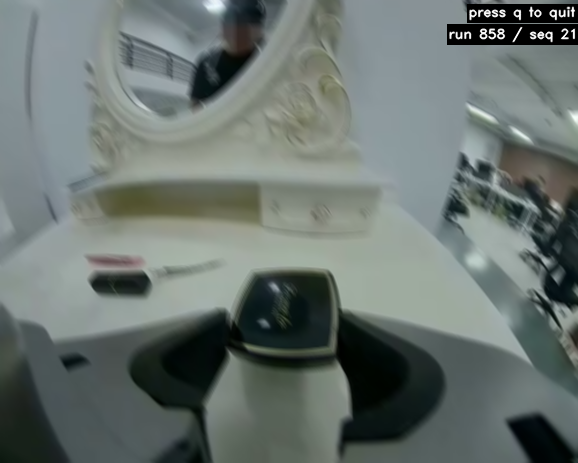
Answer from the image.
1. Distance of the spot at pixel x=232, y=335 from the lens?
9.8 cm
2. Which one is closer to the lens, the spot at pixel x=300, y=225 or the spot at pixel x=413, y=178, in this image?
The spot at pixel x=300, y=225
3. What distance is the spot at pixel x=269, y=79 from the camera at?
23.8 cm
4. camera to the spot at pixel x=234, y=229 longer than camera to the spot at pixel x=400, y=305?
Yes
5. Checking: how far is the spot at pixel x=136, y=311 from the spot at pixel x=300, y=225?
22.1 cm
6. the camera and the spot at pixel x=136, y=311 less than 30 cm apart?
Yes
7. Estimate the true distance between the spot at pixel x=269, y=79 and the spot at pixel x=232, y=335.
35.2 cm
